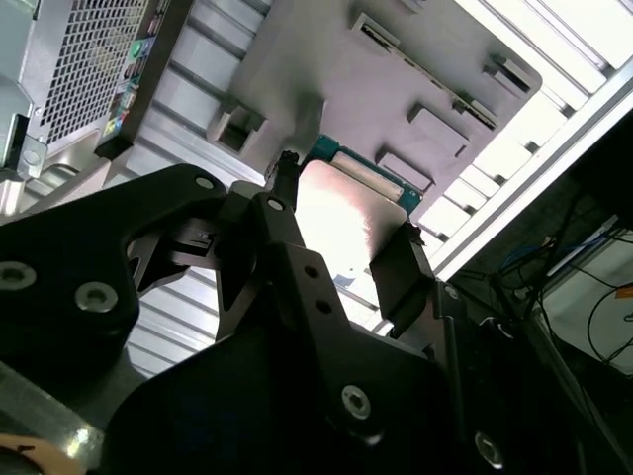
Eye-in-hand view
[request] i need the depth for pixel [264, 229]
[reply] 0.096m, roughly.
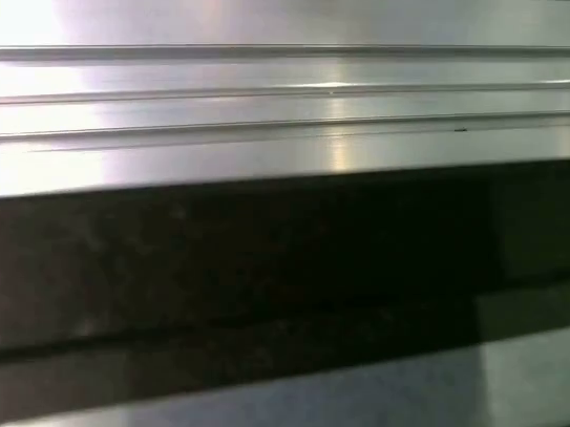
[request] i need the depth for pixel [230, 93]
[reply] 0.207m, roughly.
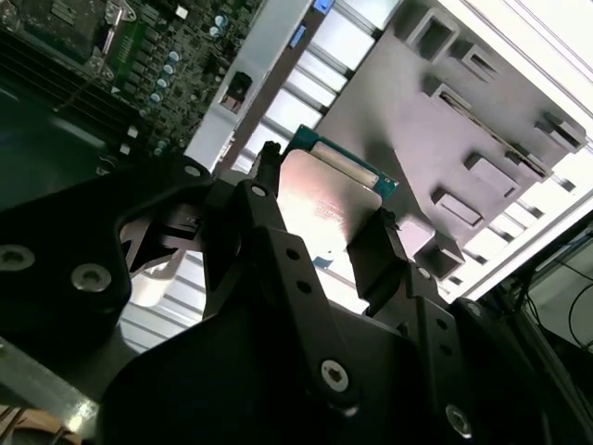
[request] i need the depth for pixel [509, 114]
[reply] 0.339m, roughly.
